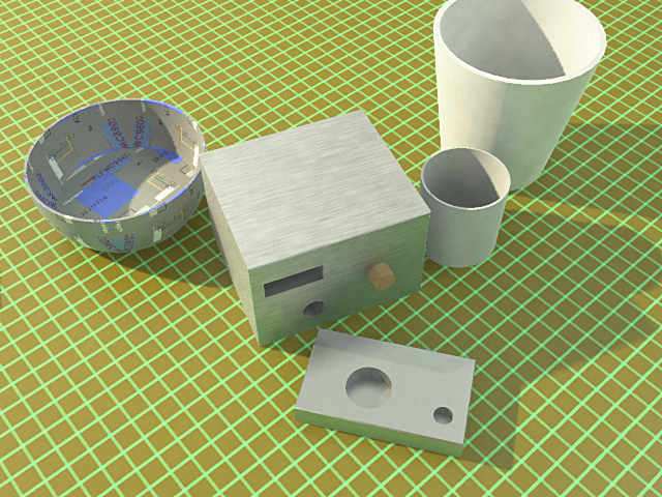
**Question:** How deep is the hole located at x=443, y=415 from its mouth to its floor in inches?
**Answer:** 0.2 in

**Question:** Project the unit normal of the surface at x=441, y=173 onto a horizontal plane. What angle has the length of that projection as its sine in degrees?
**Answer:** 90°

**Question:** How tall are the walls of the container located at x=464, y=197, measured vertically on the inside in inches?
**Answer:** 1.6 in

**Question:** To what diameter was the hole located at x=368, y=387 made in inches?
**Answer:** 0.8 in

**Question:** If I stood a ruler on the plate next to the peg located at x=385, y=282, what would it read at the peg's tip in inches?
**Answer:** 0.3 in

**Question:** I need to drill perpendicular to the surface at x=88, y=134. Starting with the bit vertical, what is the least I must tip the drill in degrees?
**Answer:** 78°

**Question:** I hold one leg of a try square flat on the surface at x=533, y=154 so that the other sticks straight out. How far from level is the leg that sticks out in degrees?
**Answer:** 9°

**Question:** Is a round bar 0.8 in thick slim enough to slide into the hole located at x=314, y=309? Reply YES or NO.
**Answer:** NO

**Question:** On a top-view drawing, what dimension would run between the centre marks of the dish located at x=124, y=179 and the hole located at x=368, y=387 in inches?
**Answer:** 6.9 in

